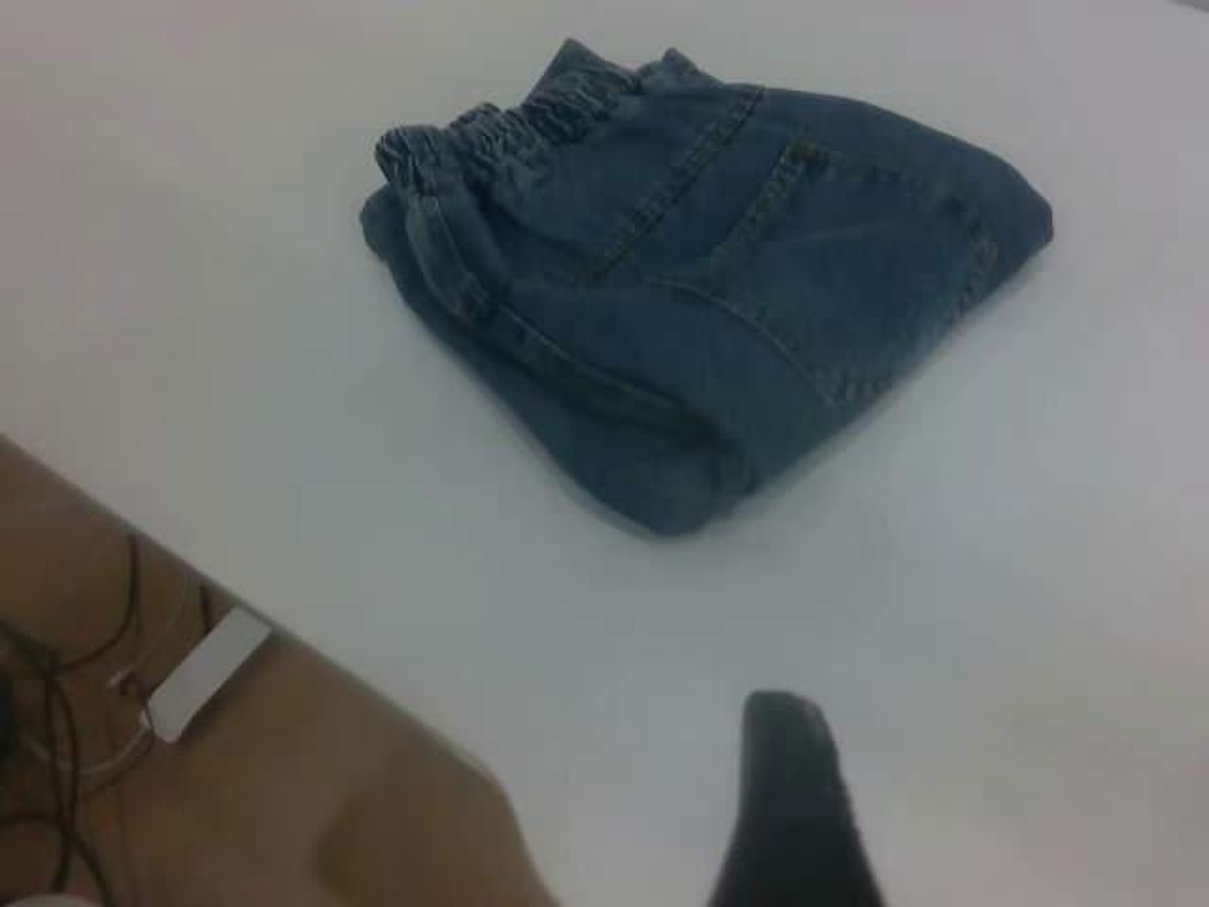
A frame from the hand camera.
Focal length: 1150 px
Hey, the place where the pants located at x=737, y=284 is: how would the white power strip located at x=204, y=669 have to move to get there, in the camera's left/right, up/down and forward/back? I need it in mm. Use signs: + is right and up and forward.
(+567, +345, -1002)
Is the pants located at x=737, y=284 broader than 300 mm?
no
